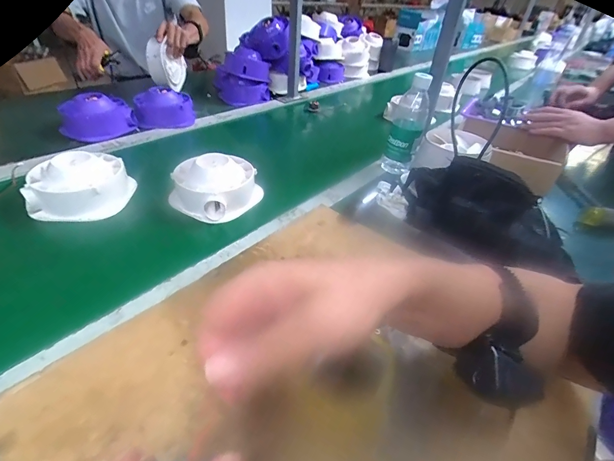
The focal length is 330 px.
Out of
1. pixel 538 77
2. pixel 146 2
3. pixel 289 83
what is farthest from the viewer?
pixel 538 77

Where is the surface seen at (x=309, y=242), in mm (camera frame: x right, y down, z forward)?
(4, 17, 471)

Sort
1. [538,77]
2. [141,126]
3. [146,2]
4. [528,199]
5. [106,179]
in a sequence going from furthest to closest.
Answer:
[538,77], [146,2], [141,126], [106,179], [528,199]

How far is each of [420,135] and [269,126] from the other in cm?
58.2

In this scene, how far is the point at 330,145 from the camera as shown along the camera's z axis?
1.066 metres

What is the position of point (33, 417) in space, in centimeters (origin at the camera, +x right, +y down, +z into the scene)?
(-21.8, 14.9, 26.2)

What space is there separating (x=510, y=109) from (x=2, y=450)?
42.18 inches

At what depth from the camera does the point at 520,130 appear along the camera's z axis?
0.714 meters

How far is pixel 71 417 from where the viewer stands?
26.5 cm

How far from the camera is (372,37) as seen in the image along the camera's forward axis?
139.0cm

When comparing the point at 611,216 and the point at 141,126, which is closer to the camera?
the point at 611,216

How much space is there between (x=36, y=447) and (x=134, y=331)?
0.358ft

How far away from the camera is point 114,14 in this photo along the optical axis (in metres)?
1.205

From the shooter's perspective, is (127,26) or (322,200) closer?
(322,200)

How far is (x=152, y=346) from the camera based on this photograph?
0.319 meters

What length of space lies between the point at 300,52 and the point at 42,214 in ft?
2.639

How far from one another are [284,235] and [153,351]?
23.6 centimetres

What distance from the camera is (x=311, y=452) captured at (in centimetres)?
25.7

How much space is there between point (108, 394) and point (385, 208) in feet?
1.392

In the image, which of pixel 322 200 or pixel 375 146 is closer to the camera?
pixel 322 200

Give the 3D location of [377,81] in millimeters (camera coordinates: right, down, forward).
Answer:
(297, -625, 1374)

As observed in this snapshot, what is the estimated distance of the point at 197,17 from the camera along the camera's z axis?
1.172 metres

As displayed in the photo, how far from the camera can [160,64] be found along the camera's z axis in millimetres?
904
